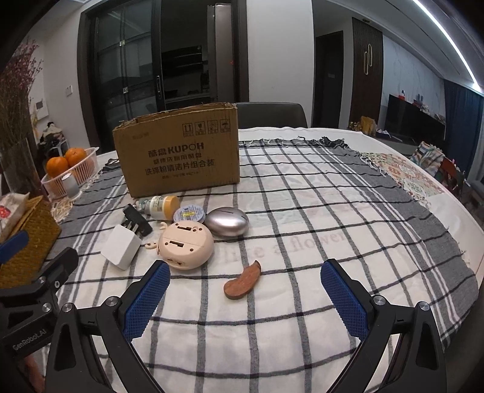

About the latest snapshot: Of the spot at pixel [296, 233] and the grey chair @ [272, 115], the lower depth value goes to the spot at pixel [296, 233].
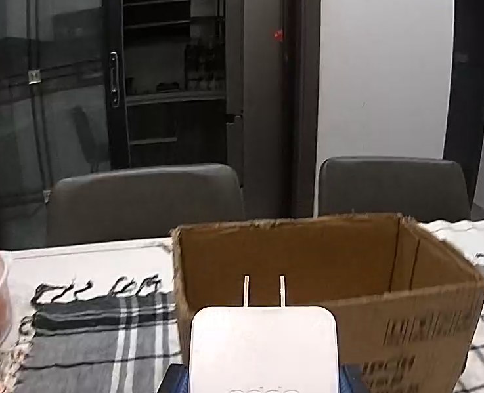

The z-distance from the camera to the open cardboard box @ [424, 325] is 25.3 cm.
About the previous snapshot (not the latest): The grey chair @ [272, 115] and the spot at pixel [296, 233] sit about 70.2 cm from each other.
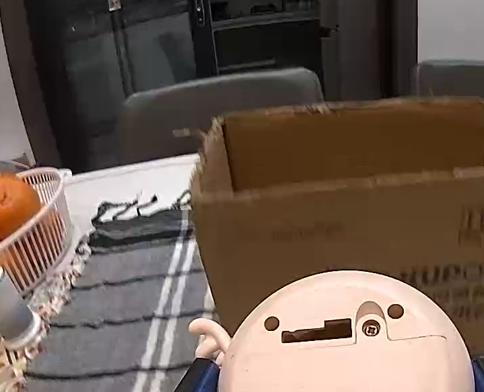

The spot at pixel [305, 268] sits 20.9 cm from the camera.
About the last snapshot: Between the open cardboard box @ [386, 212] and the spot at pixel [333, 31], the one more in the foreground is the open cardboard box @ [386, 212].
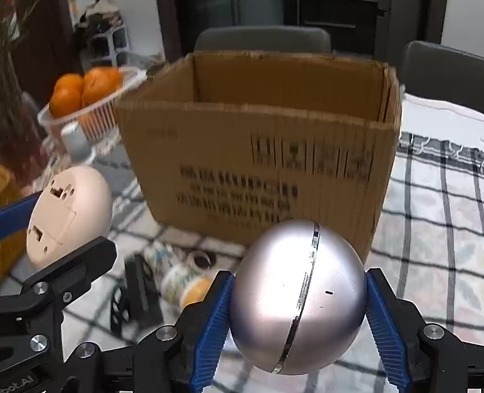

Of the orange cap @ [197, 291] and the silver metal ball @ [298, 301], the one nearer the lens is the silver metal ball.
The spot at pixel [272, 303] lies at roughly 9.4 cm from the camera.
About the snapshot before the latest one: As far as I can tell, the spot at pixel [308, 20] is 303.8 cm from the camera.
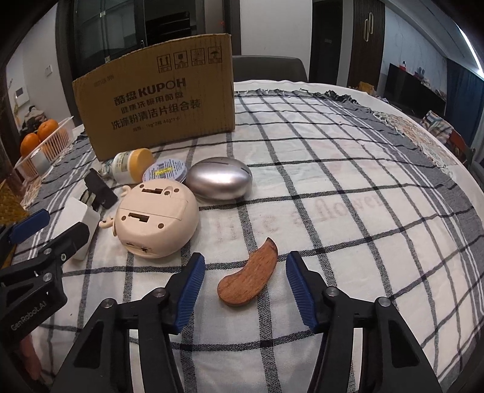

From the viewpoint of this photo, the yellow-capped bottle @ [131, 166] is 16.7 cm away.
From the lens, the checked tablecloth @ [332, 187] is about 18.3 cm away.
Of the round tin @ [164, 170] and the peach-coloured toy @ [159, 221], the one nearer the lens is the peach-coloured toy.
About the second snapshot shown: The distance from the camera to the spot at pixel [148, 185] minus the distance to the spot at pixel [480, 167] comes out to -206.2 cm.
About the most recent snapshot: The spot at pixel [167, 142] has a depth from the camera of 24.8 cm.
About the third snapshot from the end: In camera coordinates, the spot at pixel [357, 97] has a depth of 164.8 cm.
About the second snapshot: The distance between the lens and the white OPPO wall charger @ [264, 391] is 10.0 cm.
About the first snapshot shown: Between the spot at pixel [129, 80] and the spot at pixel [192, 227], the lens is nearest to the spot at pixel [192, 227].
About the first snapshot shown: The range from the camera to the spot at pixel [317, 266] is 21.4 cm.
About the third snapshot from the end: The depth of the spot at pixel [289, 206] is 19.3 cm.
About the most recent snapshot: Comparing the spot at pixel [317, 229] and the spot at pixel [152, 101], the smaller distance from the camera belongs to the spot at pixel [317, 229].
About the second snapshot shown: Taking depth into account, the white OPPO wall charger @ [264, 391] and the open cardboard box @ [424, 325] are 20.1 cm apart.
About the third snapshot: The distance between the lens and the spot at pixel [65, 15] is 146.7 cm.
